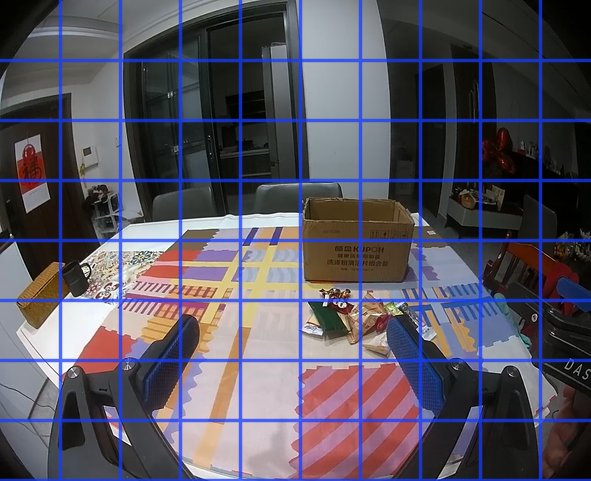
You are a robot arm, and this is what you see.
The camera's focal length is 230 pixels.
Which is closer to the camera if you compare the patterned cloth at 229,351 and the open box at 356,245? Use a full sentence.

Of the patterned cloth at 229,351 and the open box at 356,245, nearest the camera position is the patterned cloth.

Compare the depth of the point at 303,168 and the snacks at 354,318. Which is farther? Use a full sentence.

Comparing the point at 303,168 with the snacks at 354,318, the object at greater depth is the point at 303,168.

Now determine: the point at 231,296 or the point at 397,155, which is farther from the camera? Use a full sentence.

Checking the point at 231,296 against the point at 397,155, the farther from the camera turns out to be the point at 397,155.

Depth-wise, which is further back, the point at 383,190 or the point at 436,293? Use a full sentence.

Out of the point at 383,190 and the point at 436,293, the one further from the camera is the point at 383,190.

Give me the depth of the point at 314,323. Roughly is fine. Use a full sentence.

From where the picture was taken, the point at 314,323 is about 390 millimetres away.

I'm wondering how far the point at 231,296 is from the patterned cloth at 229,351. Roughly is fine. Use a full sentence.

The patterned cloth at 229,351 and the point at 231,296 are 150 millimetres apart.

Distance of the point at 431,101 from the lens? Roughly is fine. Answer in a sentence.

The distance from the camera to the point at 431,101 comes out to 2207 millimetres.

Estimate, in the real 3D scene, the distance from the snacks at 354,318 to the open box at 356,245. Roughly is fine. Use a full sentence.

The 3D distance between the snacks at 354,318 and the open box at 356,245 comes to 150 millimetres.

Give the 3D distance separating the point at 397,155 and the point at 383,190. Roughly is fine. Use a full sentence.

distance from the point at 397,155 to the point at 383,190 is roughly 2362 millimetres

